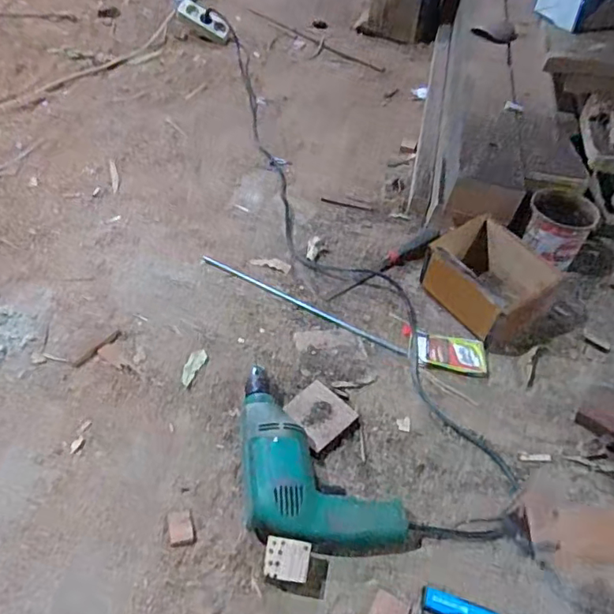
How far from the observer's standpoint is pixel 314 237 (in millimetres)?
992

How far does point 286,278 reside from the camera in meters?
0.911

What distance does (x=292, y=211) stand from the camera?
1063mm

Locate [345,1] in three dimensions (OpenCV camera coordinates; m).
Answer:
(0.148, -1.186, 2.037)

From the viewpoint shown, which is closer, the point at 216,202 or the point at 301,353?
the point at 301,353

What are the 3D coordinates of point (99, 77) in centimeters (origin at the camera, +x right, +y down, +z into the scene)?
(-59.6, -65.7, 150.4)

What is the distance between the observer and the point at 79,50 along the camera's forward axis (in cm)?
158.1

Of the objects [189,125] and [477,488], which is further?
[189,125]

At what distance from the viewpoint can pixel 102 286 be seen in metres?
0.907

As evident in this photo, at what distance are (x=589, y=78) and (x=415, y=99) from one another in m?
0.551

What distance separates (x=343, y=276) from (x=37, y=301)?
52.6 centimetres

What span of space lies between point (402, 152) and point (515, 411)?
79.4cm

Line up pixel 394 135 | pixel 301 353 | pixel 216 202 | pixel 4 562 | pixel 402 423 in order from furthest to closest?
pixel 394 135 > pixel 216 202 > pixel 301 353 > pixel 402 423 > pixel 4 562

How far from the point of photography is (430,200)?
109.4 cm

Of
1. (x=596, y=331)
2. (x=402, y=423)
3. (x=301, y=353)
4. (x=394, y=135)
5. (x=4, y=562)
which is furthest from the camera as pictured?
(x=394, y=135)

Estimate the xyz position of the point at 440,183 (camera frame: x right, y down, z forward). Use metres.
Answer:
(0.273, -0.252, 1.074)

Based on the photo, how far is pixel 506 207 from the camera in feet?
3.037

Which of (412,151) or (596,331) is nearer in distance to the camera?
(596,331)

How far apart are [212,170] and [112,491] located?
0.782 meters

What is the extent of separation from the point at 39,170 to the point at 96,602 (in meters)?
0.963

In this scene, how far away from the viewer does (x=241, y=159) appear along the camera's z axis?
124.6cm

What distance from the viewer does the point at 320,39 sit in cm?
177.6

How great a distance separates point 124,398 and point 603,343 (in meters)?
0.756
